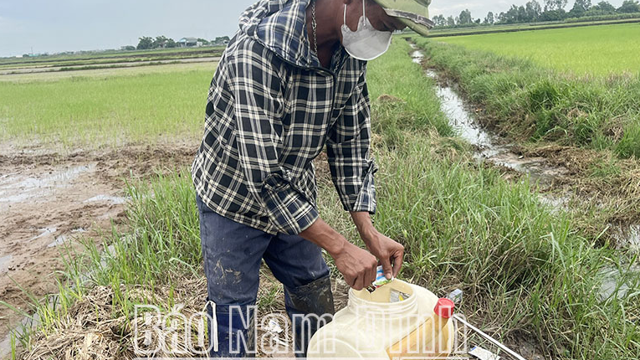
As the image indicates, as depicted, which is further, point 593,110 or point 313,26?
point 593,110

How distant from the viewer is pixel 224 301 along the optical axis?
4.98 ft

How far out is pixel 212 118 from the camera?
142 cm

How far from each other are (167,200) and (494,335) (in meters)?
2.05

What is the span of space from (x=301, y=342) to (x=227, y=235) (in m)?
0.54

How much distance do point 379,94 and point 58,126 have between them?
5.37 m

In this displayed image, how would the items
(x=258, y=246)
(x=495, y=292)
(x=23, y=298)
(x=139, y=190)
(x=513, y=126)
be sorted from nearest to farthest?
1. (x=258, y=246)
2. (x=495, y=292)
3. (x=23, y=298)
4. (x=139, y=190)
5. (x=513, y=126)

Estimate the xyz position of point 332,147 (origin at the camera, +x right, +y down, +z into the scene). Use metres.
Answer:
(0.04, -0.11, 1.71)

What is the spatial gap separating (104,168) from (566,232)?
5155mm

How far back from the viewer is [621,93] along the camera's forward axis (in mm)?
5906

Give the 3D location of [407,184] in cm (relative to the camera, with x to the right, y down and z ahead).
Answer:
(55, 3, 323)

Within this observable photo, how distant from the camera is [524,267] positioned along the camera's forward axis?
248cm

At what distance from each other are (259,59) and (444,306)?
792mm

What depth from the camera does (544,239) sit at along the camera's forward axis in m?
2.51

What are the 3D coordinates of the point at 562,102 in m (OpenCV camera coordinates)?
(2.79, -0.89, 5.97)

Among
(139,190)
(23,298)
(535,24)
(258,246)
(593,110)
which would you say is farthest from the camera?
(535,24)

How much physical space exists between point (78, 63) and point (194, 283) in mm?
37151

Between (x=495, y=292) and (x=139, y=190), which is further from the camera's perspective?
(x=139, y=190)

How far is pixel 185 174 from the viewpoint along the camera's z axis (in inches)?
139

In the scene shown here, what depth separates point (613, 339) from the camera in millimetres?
1967

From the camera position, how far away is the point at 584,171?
15.2 feet

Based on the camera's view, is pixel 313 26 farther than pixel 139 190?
No

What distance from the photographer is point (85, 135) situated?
25.5ft
